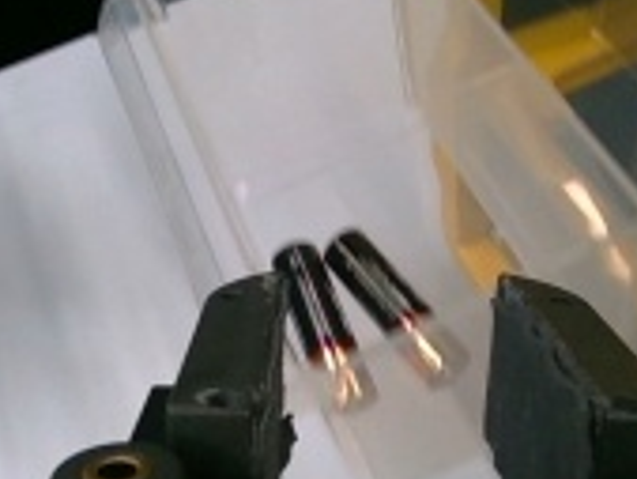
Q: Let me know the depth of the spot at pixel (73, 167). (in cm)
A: The spot at pixel (73, 167) sits about 44.0cm away.
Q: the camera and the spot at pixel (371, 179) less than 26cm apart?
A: no
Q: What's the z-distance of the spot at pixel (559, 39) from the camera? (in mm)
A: I'd say 274mm.
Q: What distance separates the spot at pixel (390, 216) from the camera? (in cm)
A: The depth is 39.4cm.
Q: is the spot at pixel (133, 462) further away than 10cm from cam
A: no
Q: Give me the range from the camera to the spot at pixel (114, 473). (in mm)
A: About 70mm.
